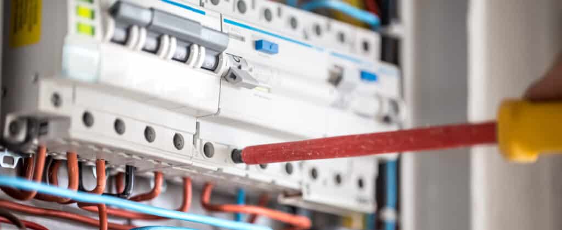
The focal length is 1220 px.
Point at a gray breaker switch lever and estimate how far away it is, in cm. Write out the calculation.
Location: (240, 73)
Opposite edges: (227, 54), (252, 88)
Span in the image = √((252 - 227)² + (88 - 54)²) = 42 px
Real span ≈ 2.0 cm
Depth = focal length · real span / span in the image = 1220 · 2.0 / 42 = 58.1 cm
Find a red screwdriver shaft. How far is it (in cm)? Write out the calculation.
Location: (371, 144)
Opposite edges: (232, 158), (495, 131)
Span in the image = √((495 - 232)² + (158 - 131)²) = 264 px
Real span ≈ 11.1 cm
Depth = focal length · real span / span in the image = 1220 · 11.1 / 264 = 51.3 cm
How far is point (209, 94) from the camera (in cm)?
57.3
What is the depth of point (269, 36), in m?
0.61
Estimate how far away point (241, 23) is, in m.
0.60
